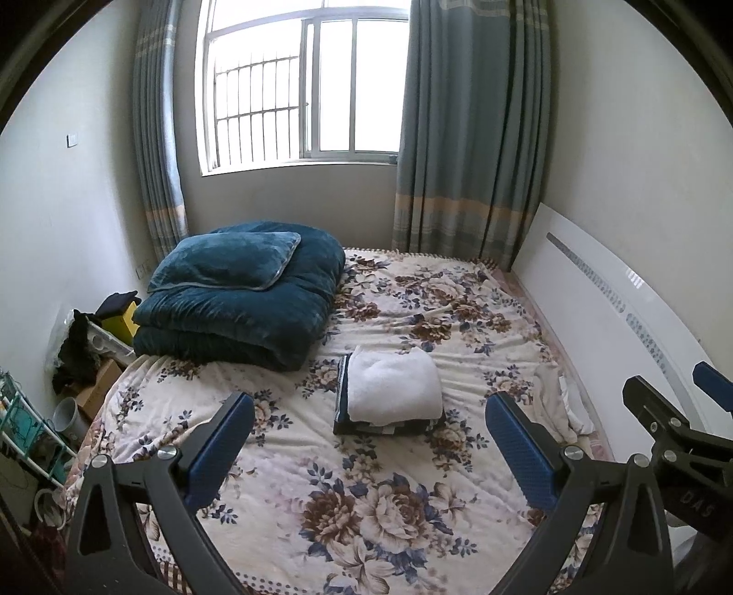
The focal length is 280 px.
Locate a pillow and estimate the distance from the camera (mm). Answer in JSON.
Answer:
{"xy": [229, 261], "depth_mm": 951}

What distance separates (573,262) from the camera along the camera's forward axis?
1071mm

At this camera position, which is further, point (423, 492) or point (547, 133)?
point (547, 133)

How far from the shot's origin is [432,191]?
1.479 metres

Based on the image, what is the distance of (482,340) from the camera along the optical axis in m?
1.032

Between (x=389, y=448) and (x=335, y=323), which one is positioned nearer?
(x=389, y=448)

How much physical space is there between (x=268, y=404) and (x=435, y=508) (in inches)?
21.73

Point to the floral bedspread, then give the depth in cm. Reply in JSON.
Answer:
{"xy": [366, 503], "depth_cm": 56.4}

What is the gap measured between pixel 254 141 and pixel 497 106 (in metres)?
1.586

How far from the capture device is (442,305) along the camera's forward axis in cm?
118.6

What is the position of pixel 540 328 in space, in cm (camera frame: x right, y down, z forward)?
(77.0, 8.6, 111.5)

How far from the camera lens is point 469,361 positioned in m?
0.941

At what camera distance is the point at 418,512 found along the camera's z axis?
0.548m

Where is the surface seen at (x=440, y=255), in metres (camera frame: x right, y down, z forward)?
(0.445, -0.347, 1.746)

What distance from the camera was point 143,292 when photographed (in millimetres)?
1638

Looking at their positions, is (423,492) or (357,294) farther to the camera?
(357,294)

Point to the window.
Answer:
(302, 82)

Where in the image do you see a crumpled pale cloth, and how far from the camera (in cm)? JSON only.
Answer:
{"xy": [556, 402], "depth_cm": 72.0}

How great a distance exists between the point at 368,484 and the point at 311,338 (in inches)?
18.75

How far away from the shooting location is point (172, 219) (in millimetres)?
1530

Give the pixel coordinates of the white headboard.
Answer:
(618, 283)

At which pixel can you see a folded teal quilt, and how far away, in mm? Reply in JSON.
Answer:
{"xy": [247, 316], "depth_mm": 798}

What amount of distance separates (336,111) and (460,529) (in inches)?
80.74
